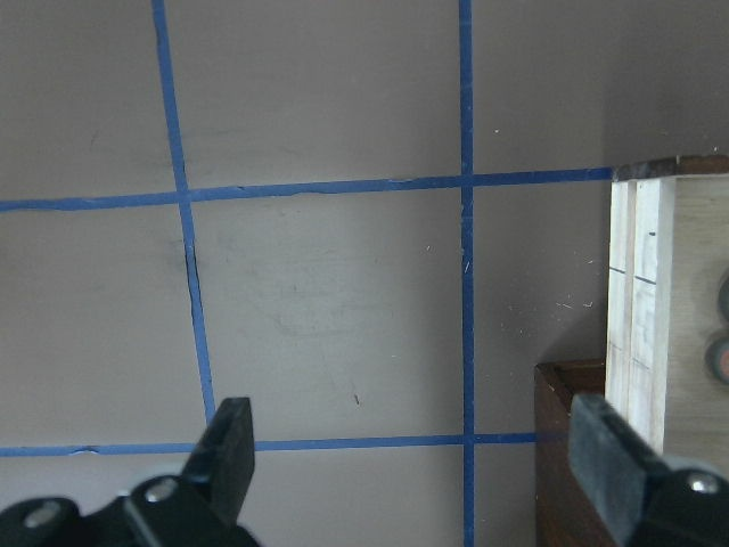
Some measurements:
Operator: Depth estimate for the point at (450, 138), please. Use a full sentence.
Robot: From the lens, the point at (450, 138) is about 435 millimetres away.
Operator: distance camera the point at (65, 269)
Use a full sentence.
Robot: The point at (65, 269) has a depth from the camera of 469 millimetres.
Operator: Which of the point at (161, 509) or the point at (649, 62) is the shorter distance from the camera? Use a full sentence.
Robot: For the point at (161, 509) versus the point at (649, 62), closer to the camera is the point at (161, 509).
Operator: What distance separates the point at (388, 234) from the camera? Use a full sentence.
Robot: By my estimate, the point at (388, 234) is 454 millimetres from the camera.
Operator: Straight-line distance, the point at (649, 62) to the point at (450, 138)? Use a full sentence.
Robot: The distance separating the point at (649, 62) and the point at (450, 138) is roughly 165 millimetres.
Operator: The point at (564, 168) — depth? Use a full sentence.
Robot: The point at (564, 168) lies at roughly 438 millimetres from the camera.
Operator: What's the distance from my viewpoint to the point at (115, 55)? Use a full sentence.
Robot: The z-distance from the camera to the point at (115, 55) is 427 millimetres.
